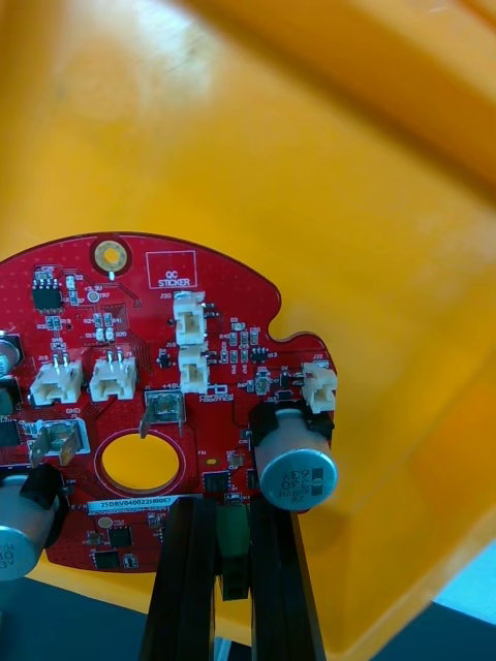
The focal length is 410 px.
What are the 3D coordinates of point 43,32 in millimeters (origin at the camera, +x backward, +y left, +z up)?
(-173, 84, 124)

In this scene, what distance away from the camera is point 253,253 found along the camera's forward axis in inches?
8.40

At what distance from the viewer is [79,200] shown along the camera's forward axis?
0.659 feet

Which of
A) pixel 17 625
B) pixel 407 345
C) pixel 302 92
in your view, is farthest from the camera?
pixel 17 625

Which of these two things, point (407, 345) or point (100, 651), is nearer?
point (407, 345)

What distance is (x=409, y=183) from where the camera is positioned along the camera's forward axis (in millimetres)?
201

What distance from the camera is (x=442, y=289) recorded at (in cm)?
22.3

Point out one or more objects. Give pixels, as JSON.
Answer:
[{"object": "round red circuit board", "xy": [135, 381]}]

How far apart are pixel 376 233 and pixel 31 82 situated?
179 mm

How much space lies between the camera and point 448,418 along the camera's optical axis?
0.818ft

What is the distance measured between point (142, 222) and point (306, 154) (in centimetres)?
8.8

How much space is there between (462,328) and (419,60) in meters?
0.15

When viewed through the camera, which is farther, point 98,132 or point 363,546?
point 363,546

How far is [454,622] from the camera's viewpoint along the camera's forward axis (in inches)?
13.96

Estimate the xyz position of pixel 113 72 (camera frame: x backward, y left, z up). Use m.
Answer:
(-0.180, 0.056, 0.111)

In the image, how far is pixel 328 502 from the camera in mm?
284

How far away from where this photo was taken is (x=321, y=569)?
0.944 feet
